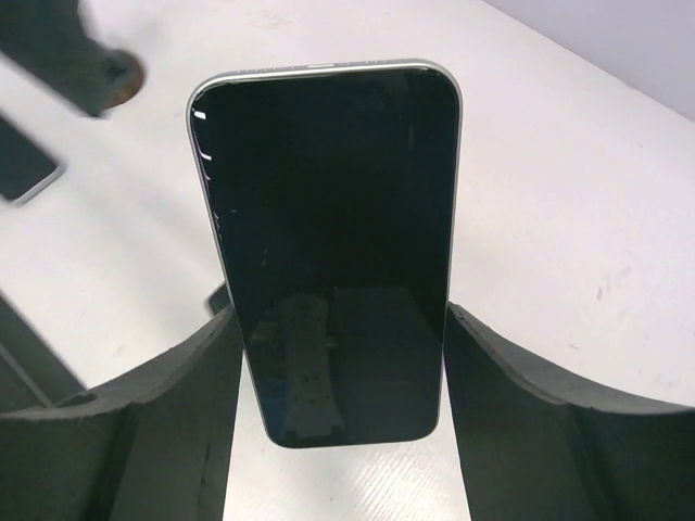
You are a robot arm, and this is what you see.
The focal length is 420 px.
the surface at column 611, row 136 minus the surface at column 174, row 265 depth (millimetres) = 77
the surface at column 150, row 155 z distance from camera (millimetres) = 501
the surface at column 166, row 41 depth beyond the surface at column 211, row 376 (millimetres) = 467
viewer distance to the surface at column 653, row 388 (millimetres) = 412
measured depth of the surface at column 610, row 118 (millimetres) = 535
